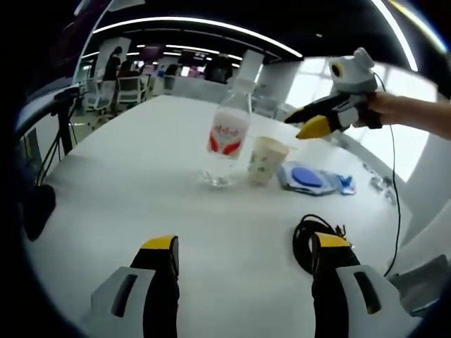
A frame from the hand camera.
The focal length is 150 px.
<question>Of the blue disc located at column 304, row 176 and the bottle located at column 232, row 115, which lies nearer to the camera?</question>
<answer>The bottle</answer>
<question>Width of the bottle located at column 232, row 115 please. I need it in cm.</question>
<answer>5 centimeters</answer>
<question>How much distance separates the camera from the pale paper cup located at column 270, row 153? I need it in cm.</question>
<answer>26 centimeters</answer>
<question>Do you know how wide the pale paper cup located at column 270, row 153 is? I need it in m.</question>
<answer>0.06 meters</answer>
